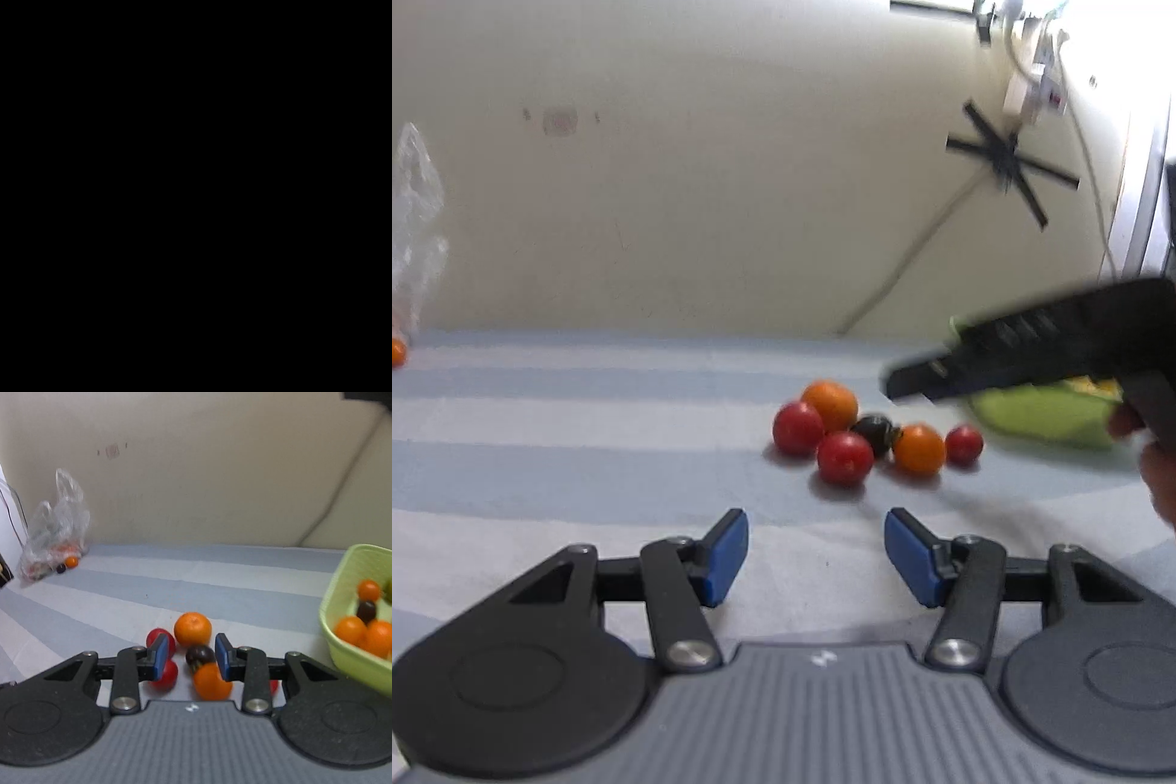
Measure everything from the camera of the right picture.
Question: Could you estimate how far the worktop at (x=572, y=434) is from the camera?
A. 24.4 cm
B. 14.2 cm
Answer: A

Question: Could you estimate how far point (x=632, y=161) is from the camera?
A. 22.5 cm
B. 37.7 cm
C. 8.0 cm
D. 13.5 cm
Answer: B

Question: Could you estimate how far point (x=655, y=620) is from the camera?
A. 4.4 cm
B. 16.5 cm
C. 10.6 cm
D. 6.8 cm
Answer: D

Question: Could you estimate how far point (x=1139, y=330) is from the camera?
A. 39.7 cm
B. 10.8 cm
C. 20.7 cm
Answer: B

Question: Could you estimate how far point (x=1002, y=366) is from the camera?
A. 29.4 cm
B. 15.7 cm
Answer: B

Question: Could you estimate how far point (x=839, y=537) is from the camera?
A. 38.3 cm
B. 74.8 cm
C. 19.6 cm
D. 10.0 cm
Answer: C

